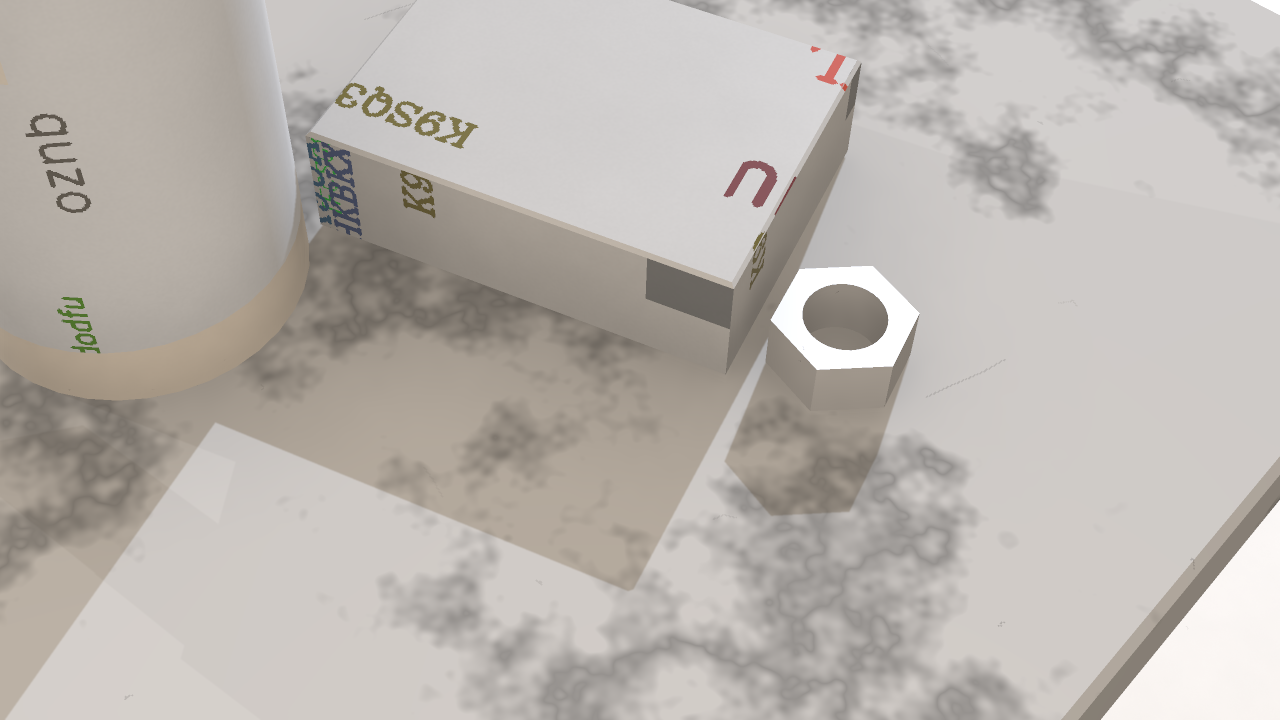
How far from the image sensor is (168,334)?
34.3cm

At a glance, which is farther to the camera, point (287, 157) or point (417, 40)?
point (417, 40)

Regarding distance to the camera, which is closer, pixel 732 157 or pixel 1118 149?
pixel 732 157

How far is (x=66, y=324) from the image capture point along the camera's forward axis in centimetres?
33.7

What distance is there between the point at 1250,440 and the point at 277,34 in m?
0.234

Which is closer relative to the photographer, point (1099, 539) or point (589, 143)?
point (1099, 539)

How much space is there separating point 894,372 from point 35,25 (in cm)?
17.0

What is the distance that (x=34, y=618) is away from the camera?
325mm

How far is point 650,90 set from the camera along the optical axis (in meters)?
0.372

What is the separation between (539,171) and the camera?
35.7cm

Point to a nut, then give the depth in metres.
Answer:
(851, 310), 0.366 metres

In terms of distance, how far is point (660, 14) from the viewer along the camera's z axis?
0.387 metres

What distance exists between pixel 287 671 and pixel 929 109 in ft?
0.634

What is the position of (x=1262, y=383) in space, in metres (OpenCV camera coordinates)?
(0.125, 0.005, 0.364)

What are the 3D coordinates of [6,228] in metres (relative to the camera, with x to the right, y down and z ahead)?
(-0.111, -0.023, 0.317)

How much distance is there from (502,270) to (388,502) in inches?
2.20

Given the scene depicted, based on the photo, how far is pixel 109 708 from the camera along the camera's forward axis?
31.4 centimetres

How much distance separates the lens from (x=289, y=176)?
35.3 cm
